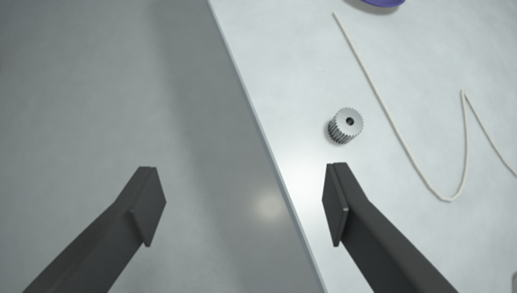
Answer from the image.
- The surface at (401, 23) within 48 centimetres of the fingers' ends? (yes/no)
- yes
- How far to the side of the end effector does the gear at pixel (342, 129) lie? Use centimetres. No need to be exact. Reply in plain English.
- Measured sideways from the fingers, the position of the gear at pixel (342, 129) is 7 centimetres right.
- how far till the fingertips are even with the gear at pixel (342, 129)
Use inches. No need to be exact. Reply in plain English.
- The fingertips would draw level with the gear at pixel (342, 129) after a forward move of 4 inches.
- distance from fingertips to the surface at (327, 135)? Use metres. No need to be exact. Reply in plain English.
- The straight-line distance between the gripper tips and the surface at (327, 135) is 0.13 metres.
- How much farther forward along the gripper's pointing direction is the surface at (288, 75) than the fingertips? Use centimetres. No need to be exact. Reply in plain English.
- The approach depth from the fingertips to the surface at (288, 75) is about 15 centimetres.
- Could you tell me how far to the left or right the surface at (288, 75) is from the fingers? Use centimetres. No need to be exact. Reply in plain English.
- The off-center distance of the surface at (288, 75) from the gripper centerline is 3 centimetres right.
